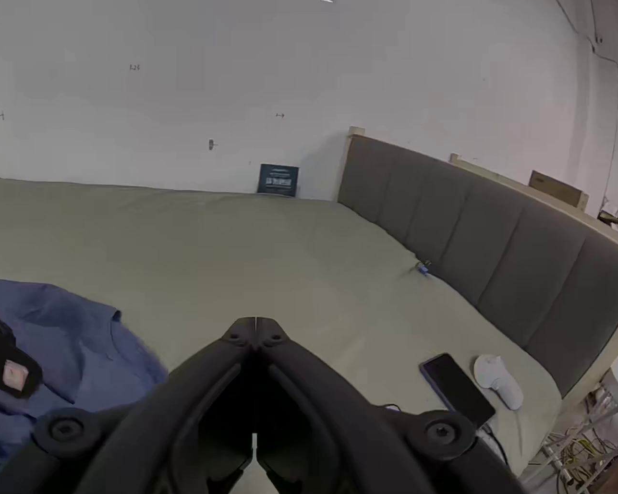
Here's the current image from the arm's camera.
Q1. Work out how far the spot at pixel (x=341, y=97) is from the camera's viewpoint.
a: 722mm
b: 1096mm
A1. b: 1096mm

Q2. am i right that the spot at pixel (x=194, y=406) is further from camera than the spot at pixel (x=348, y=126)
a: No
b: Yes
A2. a: No

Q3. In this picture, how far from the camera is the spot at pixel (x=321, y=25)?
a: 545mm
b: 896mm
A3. b: 896mm

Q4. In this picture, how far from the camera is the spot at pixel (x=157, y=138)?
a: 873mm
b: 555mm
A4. a: 873mm

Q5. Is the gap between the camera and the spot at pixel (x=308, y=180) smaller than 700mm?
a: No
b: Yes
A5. a: No

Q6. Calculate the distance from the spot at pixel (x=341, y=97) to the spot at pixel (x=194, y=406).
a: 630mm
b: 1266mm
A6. b: 1266mm

